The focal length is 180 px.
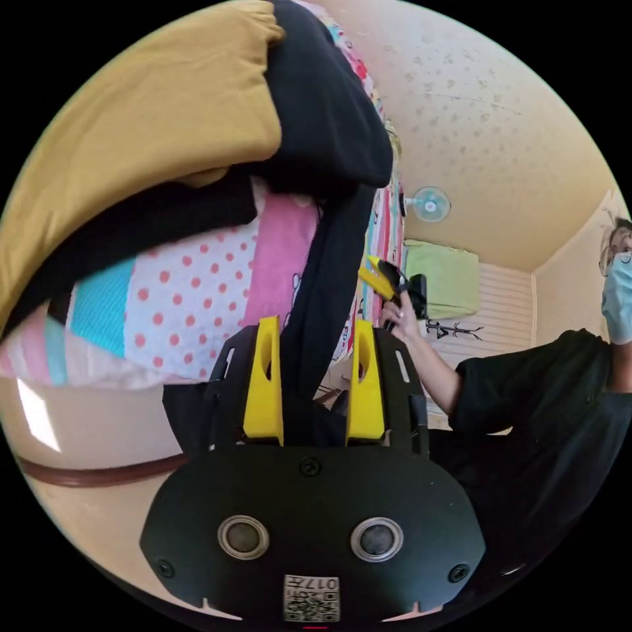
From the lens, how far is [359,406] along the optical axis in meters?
0.070

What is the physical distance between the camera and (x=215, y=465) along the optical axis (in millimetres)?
43

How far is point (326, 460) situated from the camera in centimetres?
4.7

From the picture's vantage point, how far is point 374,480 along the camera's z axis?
4.2 centimetres

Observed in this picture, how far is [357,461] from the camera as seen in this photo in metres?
0.047

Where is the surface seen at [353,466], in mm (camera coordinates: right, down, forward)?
(11, 43, 46)

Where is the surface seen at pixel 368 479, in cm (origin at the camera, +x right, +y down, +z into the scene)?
(1.5, 4.6, 4.2)

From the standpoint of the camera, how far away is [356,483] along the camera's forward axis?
4.1 centimetres

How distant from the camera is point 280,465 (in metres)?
0.046

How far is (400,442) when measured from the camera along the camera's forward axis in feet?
0.185

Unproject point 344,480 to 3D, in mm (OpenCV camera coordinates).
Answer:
(7, 46, 42)

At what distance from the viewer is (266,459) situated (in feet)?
0.154
